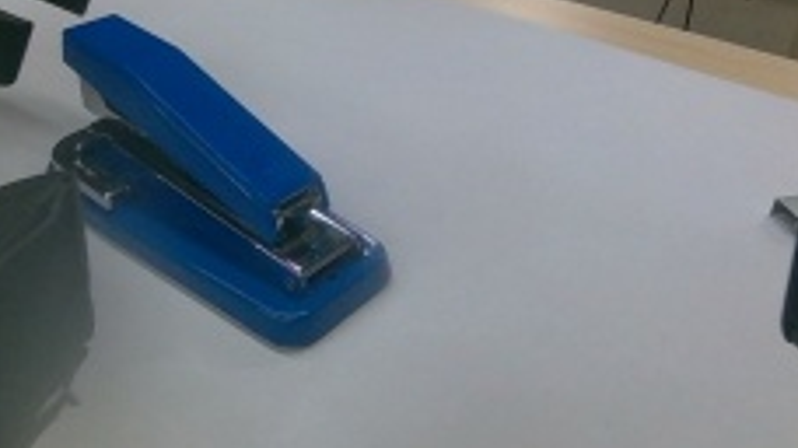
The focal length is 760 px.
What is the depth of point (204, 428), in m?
0.20
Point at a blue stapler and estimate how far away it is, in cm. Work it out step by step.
Pixel: (204, 194)
Endpoints: (140, 254), (257, 123)
Span in the image = sqrt((257 - 140)**2 + (254 - 123)**2) = 176 px
Actual span ~ 5.7 cm
Depth = focal length * actual span / span in the image = 760 * 5.7 / 176 = 24.6 cm
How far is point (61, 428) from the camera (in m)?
0.19
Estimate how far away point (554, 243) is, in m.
0.26
